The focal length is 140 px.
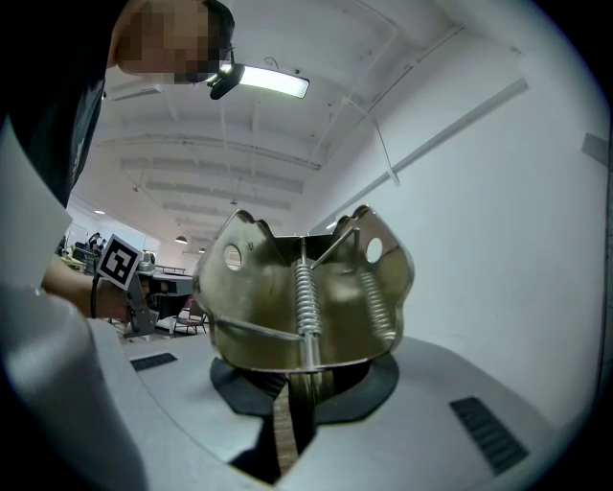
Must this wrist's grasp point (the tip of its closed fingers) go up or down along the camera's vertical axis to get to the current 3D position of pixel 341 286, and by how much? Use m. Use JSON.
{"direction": "up", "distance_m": 0.022}

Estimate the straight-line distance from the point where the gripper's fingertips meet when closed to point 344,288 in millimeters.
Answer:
39

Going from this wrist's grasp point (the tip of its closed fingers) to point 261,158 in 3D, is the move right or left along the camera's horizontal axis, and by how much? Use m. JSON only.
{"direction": "left", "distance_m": 1.044}

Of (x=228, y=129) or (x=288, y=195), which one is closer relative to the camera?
(x=228, y=129)

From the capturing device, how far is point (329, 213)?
84.30 inches

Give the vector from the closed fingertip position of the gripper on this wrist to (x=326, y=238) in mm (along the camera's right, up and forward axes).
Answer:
(23, 57, 20)

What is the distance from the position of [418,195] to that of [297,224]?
3109 mm

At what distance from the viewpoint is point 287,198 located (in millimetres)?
4544

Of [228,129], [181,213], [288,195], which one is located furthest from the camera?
[181,213]

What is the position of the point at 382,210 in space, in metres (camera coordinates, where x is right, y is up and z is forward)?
(0.691, 0.300, 1.239)

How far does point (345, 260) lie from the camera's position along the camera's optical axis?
106 millimetres

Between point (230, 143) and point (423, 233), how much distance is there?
3066 millimetres

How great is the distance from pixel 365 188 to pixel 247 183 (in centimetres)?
330.2

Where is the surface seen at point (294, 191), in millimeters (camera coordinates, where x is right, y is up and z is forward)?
(-383, 1417, 3828)

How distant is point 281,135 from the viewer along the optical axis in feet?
7.354

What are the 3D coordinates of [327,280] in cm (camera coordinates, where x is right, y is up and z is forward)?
(1.4, -2.9, 10.7)

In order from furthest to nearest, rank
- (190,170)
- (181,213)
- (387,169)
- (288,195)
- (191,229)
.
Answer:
(191,229) → (181,213) → (288,195) → (190,170) → (387,169)

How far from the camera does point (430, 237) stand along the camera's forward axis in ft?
2.577

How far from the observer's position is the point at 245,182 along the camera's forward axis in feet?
11.649

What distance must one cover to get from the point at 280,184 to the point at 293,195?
2.250 feet

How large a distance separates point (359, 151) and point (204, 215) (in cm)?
619.4

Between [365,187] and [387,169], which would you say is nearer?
[387,169]

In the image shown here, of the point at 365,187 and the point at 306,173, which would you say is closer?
the point at 365,187

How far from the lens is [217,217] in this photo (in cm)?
544.5

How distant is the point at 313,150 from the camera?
2487 millimetres

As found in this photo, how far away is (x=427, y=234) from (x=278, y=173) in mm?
3458

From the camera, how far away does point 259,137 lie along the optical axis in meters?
2.166
